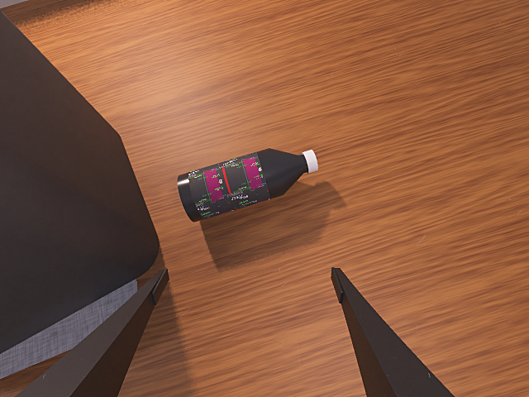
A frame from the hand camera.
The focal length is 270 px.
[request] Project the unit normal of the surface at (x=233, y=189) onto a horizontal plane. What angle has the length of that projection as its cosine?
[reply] 49 deg
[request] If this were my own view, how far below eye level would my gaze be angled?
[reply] 64 deg
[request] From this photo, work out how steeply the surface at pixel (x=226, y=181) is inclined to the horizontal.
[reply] 19 deg
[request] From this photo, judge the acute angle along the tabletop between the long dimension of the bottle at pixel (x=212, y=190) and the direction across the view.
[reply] 15 deg
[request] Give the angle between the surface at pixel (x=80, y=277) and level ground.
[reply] 90 deg
